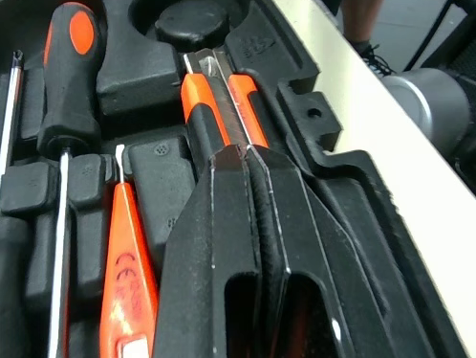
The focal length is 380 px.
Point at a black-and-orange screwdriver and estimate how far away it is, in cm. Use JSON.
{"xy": [129, 313], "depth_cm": 10.1}
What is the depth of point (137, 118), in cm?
15.6
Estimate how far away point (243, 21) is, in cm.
17.1
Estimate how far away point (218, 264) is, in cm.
5.8
